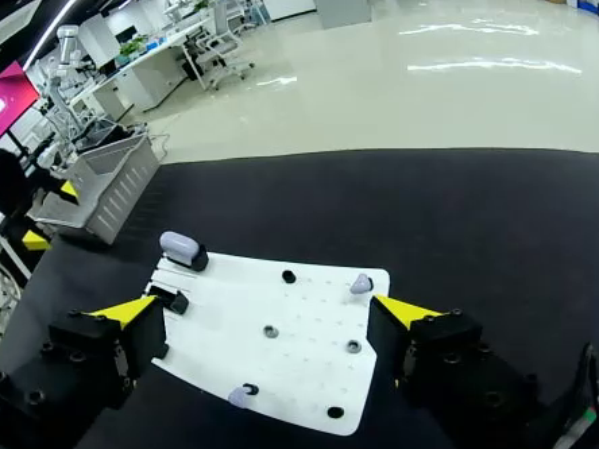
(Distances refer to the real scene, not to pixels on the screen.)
As the crow flies, point <288, 33> to point <172, 144> is 9 feet.
The distance from point <201, 6> to point <221, 277> is 16 feet.
The depth of point <172, 144> is 8 feet.
Looking through the camera, point <418, 208> is about 1 foot away.
From the lens, point <444, 7> is about 9 feet away.
In this image, the depth of point <221, 277> is roughly 1 foot.
Between point <258, 434> and point <288, 33>, the more distant from the lens is point <288, 33>.
The estimated depth of point <201, 6> from the camera is 11 feet.
